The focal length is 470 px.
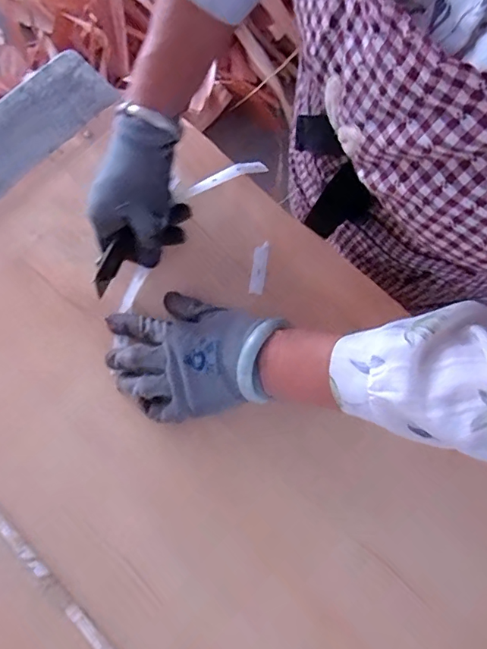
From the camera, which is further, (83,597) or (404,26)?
(83,597)

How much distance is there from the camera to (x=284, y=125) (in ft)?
3.927

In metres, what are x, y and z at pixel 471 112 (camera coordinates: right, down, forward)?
(0.102, -0.095, 0.205)

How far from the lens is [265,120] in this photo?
1304mm

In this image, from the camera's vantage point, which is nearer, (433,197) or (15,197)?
(433,197)

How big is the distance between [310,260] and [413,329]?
0.164 metres

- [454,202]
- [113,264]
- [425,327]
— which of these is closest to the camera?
[454,202]

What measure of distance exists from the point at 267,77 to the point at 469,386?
1051 millimetres

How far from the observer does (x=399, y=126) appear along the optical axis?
24.3 centimetres

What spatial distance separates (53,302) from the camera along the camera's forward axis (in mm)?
455

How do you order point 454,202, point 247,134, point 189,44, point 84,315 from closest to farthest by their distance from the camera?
point 454,202, point 189,44, point 84,315, point 247,134

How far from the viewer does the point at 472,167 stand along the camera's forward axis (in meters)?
0.228

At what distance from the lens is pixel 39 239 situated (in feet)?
1.506

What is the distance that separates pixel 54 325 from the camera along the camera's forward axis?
0.454 m

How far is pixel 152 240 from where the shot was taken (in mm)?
413

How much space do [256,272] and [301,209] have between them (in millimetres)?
324

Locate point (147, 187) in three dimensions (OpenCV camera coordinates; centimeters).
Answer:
(-7.9, -11.3, 38.1)

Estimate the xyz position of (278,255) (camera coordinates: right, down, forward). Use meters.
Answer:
(0.034, -0.069, 0.463)

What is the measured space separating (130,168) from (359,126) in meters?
0.187

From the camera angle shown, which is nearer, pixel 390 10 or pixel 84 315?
pixel 390 10

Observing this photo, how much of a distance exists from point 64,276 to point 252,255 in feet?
0.615

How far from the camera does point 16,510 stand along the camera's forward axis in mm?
426

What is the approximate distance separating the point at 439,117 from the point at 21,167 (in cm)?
40.5
